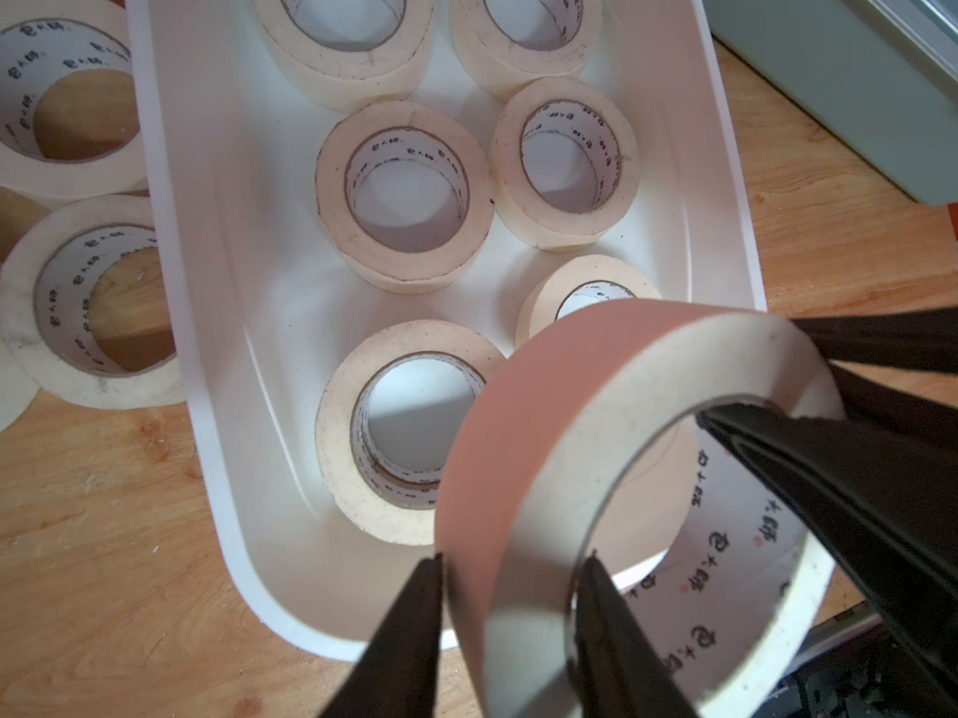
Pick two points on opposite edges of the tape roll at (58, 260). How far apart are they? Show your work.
Actual span ~ 10.5 cm
Edge pixels: (64, 208), (100, 408)
Apparent span = sqrt((100 - 64)**2 + (408 - 208)**2) = 203 px
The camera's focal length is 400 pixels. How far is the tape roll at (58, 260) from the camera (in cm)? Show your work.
Depth = focal length * actual span / apparent span = 400 * 10.5 / 203 = 20.7 cm
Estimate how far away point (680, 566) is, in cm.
13.7
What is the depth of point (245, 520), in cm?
18.6
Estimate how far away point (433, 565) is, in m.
0.089
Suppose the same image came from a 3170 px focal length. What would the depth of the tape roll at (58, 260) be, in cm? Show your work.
Depth = focal length * actual span / apparent span = 3170 * 10.5 / 203 = 164.0 cm
